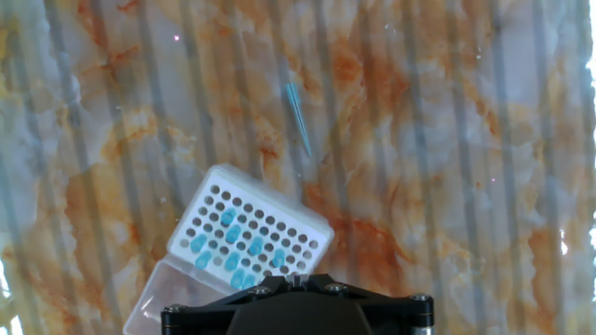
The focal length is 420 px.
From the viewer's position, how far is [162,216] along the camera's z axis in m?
0.403

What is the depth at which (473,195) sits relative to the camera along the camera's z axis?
403 millimetres

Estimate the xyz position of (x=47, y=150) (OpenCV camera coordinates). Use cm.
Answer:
(-23.7, -2.2, 39.4)

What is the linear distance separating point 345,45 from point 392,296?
0.245 m

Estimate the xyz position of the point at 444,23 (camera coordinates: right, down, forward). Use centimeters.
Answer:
(13.0, -13.6, 38.3)

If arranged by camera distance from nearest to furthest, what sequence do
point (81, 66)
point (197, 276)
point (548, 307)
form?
1. point (197, 276)
2. point (81, 66)
3. point (548, 307)

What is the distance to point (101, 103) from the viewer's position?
38.9 cm

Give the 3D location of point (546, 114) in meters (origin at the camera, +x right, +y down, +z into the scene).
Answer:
(0.228, -0.055, 0.394)

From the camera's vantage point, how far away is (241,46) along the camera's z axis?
1.260ft

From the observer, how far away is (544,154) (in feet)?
1.308

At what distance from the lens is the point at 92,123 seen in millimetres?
391

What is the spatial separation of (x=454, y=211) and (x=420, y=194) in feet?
0.124

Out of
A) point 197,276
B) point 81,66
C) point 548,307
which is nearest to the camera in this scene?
point 197,276

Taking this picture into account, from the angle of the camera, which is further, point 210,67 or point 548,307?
point 548,307

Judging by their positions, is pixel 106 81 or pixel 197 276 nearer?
pixel 197 276

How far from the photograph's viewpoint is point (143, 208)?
1.318 ft

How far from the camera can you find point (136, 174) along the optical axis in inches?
15.65

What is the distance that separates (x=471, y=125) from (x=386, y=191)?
100 mm

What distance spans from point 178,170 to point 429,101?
0.244 m

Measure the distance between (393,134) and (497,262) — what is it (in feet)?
0.535

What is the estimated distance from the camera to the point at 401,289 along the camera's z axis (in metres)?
0.415

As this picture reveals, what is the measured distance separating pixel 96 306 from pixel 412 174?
33.2 cm

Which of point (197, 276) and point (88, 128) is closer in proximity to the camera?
point (197, 276)
